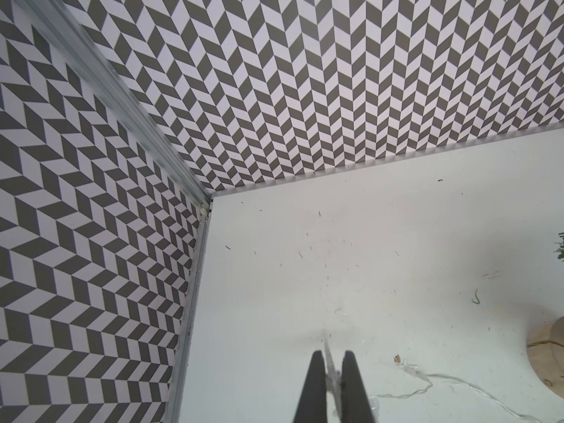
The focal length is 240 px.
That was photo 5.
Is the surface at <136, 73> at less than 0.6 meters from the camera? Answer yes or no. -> yes
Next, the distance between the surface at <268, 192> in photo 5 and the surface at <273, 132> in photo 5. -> It comes to 0.127 meters.
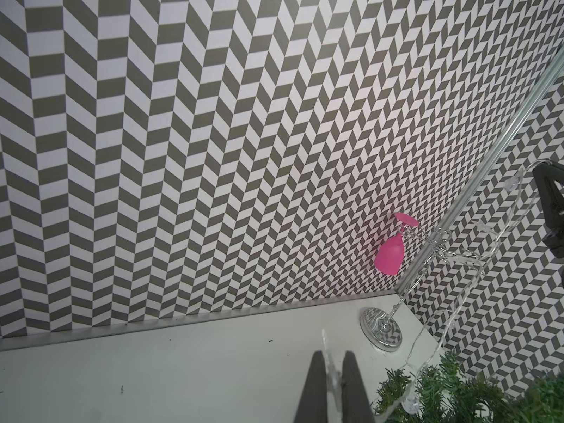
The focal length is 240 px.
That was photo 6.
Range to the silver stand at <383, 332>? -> It's about 0.672 meters away.
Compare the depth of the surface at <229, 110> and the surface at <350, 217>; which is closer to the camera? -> Pretty sure it's the surface at <229, 110>.
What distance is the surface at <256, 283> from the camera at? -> 0.595 meters, roughly.
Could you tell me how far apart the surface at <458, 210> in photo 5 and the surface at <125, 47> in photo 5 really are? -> About 0.608 meters.
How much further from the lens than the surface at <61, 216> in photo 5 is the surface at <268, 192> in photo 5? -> I'd say 0.223 meters.
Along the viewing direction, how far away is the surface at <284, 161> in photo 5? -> Roughly 0.563 meters.
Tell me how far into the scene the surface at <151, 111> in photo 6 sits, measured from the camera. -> Approximately 0.353 meters.
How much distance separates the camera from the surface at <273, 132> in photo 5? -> It's 0.509 meters away.
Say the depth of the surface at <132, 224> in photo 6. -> Around 0.419 meters.
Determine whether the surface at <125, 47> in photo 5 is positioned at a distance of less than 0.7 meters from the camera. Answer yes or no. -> yes
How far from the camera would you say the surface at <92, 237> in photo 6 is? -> It's 0.407 meters away.
